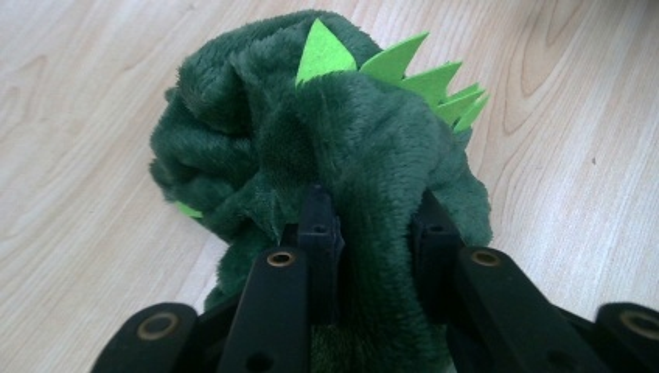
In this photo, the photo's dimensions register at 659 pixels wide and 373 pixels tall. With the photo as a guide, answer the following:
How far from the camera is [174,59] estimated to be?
0.207m

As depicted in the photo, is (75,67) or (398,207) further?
(75,67)

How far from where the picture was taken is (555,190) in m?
0.195

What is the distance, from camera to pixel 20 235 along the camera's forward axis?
0.190 metres

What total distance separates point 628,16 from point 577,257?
0.157 meters

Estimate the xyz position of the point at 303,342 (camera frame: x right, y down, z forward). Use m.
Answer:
(-0.004, 0.024, 0.051)

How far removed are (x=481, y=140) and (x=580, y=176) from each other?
61mm

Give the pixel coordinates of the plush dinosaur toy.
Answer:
(327, 140)

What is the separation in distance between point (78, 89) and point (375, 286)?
0.223 metres

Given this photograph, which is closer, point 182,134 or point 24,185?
point 182,134

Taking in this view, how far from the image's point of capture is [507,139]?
0.200 meters

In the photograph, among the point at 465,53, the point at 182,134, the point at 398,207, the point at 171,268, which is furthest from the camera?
the point at 465,53

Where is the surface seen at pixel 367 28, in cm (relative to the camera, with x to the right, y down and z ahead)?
(2.4, -9.9, 21.1)

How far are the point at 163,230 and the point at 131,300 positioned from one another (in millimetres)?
41

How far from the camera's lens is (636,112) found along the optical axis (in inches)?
7.95

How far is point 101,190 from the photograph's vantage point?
0.194 metres

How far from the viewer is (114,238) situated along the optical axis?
190 millimetres

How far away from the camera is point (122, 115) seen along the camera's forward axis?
0.201m
